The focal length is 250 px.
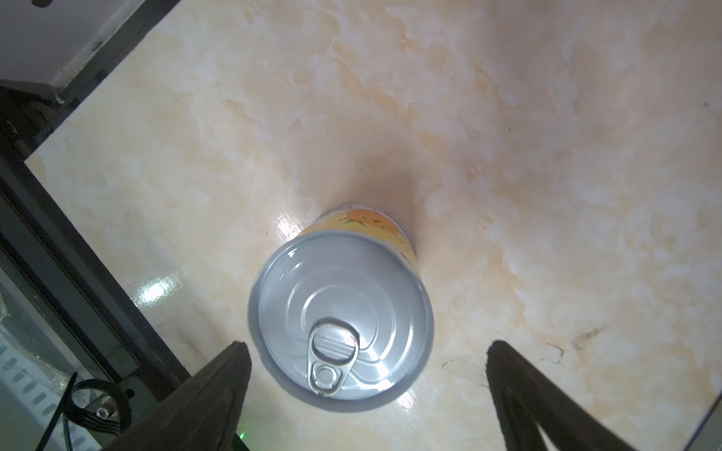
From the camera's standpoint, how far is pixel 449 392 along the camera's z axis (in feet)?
0.561

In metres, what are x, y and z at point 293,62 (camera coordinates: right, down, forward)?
(-0.040, -0.080, 0.142)

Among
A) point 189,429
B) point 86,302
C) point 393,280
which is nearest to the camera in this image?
point 189,429

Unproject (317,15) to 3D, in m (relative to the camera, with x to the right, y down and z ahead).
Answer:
(-0.026, -0.101, 0.137)

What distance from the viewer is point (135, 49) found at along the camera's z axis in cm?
14.9

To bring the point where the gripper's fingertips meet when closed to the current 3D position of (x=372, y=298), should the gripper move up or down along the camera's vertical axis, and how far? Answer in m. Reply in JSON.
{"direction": "up", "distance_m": 0.020}

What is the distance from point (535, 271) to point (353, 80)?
0.150 m

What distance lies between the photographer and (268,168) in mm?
154

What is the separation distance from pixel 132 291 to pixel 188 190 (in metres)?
0.085

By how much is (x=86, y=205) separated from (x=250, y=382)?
0.159 metres

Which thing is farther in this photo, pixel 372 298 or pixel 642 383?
pixel 642 383

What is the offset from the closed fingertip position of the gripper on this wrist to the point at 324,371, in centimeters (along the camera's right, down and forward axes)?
(-1.6, 1.1, 1.2)

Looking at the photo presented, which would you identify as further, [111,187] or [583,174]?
[111,187]

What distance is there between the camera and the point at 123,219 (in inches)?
6.66

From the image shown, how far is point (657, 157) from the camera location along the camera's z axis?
135 millimetres

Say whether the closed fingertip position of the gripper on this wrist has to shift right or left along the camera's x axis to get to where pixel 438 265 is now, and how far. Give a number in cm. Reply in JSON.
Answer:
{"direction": "right", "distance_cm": 4.6}

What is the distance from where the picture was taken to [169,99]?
15.2cm

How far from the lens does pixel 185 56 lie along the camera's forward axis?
0.147 metres

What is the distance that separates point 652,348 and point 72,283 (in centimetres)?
38.7

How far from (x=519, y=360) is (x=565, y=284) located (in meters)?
0.099

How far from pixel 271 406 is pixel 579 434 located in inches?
7.69

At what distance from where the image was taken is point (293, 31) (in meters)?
0.139

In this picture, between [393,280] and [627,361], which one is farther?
[627,361]

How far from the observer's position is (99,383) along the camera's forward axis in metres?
0.158

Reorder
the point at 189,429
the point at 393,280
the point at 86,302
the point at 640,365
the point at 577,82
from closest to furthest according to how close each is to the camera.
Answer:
the point at 189,429
the point at 393,280
the point at 577,82
the point at 640,365
the point at 86,302

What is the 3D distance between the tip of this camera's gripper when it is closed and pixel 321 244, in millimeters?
43

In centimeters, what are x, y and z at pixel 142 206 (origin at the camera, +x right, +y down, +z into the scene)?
(-14.7, -0.5, 16.6)
